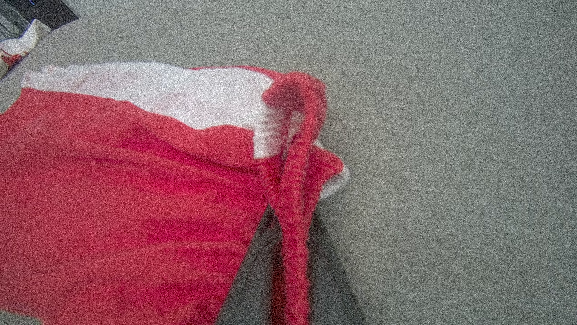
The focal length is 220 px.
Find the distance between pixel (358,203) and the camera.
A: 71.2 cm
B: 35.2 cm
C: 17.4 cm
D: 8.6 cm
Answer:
D
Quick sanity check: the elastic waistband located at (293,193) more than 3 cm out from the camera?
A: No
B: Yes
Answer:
B
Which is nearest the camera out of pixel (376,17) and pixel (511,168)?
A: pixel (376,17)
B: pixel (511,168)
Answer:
B
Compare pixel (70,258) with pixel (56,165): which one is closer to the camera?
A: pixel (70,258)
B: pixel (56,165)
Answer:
A
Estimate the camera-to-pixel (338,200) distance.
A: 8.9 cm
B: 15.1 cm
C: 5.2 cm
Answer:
A
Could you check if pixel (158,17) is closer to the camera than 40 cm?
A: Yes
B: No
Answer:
A
